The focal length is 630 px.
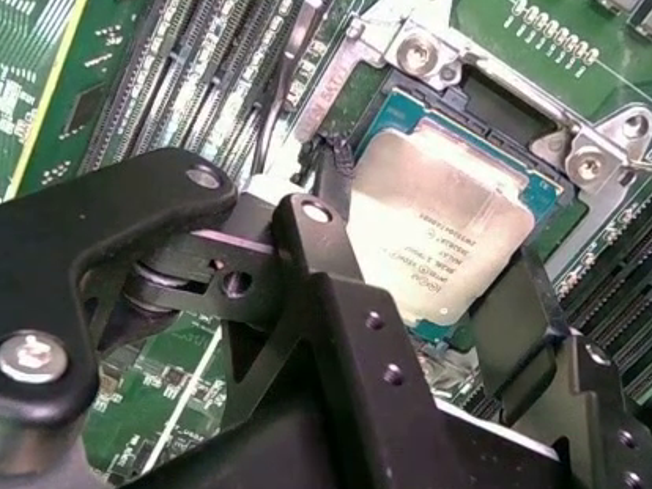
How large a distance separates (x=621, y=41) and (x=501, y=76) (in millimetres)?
27

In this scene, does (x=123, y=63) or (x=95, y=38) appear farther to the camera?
(x=123, y=63)

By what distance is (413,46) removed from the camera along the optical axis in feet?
0.43

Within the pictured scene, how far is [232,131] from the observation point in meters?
0.15

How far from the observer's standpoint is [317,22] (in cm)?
13.5

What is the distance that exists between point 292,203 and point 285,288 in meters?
0.02

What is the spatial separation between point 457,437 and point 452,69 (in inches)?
3.25

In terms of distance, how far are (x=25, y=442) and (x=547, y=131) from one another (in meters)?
0.12

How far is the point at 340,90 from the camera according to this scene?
14.1 cm

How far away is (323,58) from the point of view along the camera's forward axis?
13.9 cm

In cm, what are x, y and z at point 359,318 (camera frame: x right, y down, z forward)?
(0.5, 1.0, 8.6)

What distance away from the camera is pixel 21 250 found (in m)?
0.08

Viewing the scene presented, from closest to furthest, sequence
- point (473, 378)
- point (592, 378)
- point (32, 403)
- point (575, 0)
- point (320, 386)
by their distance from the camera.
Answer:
point (32, 403) → point (320, 386) → point (592, 378) → point (575, 0) → point (473, 378)

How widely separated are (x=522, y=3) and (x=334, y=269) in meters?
0.07

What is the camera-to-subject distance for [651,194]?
0.474ft

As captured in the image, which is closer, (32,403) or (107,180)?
(32,403)

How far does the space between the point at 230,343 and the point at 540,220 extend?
0.259 ft

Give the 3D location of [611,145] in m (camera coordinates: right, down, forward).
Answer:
(0.065, -0.023, 0.138)

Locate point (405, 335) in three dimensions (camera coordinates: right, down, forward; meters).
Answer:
(0.011, 0.013, 0.088)

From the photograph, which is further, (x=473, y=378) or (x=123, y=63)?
(x=473, y=378)

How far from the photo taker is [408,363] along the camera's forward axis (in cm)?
8.3

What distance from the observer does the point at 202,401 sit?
0.621 feet

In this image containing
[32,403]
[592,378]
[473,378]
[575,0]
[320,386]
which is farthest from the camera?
[473,378]
